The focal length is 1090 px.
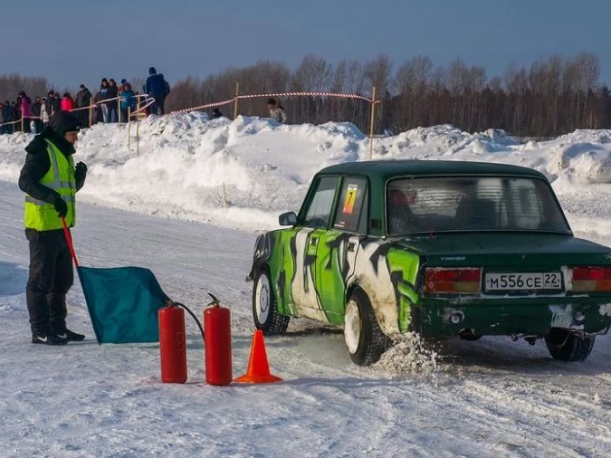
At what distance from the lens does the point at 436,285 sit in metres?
7.21

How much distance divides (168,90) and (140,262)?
25126mm

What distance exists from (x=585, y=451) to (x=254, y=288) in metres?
4.87

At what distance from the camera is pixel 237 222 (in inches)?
907

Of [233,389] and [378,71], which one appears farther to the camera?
[378,71]

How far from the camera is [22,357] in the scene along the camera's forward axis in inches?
325

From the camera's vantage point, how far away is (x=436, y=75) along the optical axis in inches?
2808

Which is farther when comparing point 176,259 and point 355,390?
point 176,259

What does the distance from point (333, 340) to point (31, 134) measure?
1599 inches

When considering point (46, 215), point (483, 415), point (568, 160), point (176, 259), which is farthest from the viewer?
point (568, 160)

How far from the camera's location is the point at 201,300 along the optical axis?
38.4 feet

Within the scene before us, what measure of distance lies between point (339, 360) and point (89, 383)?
2.00 meters

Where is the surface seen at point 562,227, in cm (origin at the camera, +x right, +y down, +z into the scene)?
(195, -1, 831)

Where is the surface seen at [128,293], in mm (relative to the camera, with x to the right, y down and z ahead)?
(-1386, 505, 8502)

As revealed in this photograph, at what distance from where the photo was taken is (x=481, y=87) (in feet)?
234

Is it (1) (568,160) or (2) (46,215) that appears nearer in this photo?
(2) (46,215)

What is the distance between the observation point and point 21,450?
549 centimetres

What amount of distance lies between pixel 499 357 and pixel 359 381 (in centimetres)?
159

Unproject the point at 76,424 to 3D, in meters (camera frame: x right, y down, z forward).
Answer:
(-1.27, 1.09, 6.05)

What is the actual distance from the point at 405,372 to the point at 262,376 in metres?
1.03

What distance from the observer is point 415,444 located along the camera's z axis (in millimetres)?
5725

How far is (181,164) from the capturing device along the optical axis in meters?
30.8

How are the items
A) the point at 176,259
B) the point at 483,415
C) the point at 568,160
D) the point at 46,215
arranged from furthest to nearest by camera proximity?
the point at 568,160 > the point at 176,259 > the point at 46,215 > the point at 483,415
